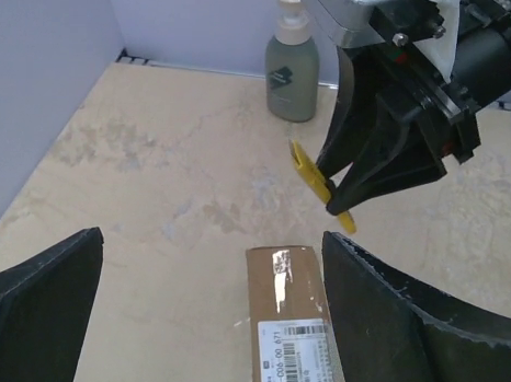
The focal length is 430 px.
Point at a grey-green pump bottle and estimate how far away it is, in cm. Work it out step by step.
Position in the image: (291, 50)
Opposite edges: (265, 51), (317, 51)
Apparent size = 317 - 265 = 52 px
Real size: about 7.4 cm
Distance from the camera = focal length * real size / apparent size = 430 * 7.4 / 52 = 61.2 cm
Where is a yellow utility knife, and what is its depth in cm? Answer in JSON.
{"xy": [308, 171], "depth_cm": 27.5}
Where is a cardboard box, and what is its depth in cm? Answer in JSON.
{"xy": [291, 324], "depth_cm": 41.7}
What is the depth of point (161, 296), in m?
0.521
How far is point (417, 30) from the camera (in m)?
0.172
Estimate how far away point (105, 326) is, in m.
0.503
